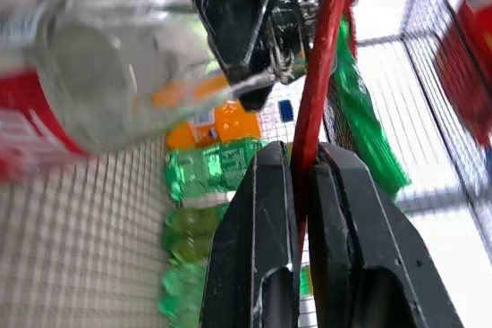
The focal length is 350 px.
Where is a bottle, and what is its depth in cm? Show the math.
Position in the image: (197, 172)
Edge pixels: (212, 145), (220, 191)
Span in pixels = √((220 − 212)² + (191 − 145)²) = 47 px
Physical span ≈ 5.6 cm
Distance from the camera = focal length × physical span / span in pixels = 350 × 5.6 / 47 = 41.7 cm
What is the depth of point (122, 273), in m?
0.280
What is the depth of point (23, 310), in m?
0.183
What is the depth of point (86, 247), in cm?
24.1
